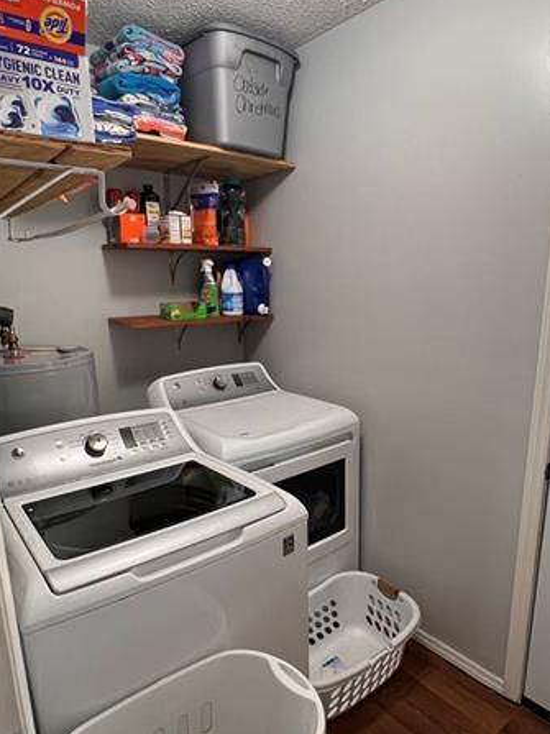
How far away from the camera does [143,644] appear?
1.04 meters

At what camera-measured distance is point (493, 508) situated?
5.38 feet

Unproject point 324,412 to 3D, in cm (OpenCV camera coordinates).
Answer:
(20, 19, 195)

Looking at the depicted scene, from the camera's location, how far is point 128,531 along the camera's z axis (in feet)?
4.04

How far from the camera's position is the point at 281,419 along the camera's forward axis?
189 cm

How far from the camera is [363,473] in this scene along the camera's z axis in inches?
82.3

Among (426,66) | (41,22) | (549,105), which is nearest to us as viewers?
(41,22)

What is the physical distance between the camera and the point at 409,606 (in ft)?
5.76

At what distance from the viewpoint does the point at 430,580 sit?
186 cm

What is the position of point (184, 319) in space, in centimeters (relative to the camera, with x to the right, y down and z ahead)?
(-37, -18, 217)

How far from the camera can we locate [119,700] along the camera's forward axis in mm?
1017

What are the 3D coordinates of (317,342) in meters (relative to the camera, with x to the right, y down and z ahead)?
(0.20, -0.09, 2.22)

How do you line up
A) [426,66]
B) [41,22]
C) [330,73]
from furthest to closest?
[330,73] > [426,66] > [41,22]

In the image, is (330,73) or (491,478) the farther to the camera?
(330,73)

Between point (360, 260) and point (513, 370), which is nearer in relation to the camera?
point (513, 370)

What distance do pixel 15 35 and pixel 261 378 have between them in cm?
148

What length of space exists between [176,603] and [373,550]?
1237 mm

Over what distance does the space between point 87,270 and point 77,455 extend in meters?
0.95

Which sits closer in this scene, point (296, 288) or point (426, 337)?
point (426, 337)

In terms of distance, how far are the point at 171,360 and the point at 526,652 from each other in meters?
1.87

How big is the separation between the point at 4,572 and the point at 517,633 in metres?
1.67

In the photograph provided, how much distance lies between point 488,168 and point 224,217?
3.92 ft

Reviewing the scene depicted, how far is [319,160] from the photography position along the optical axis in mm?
2101
